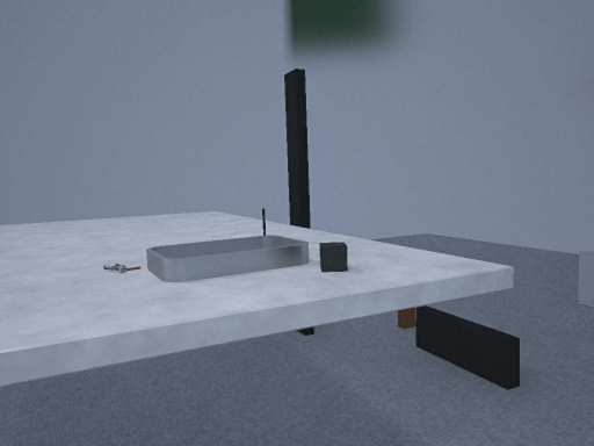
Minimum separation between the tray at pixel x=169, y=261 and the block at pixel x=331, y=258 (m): 0.032
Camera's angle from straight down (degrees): 84
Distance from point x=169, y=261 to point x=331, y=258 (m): 0.209
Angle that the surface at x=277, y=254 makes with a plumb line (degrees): 1
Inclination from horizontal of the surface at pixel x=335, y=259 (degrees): 90
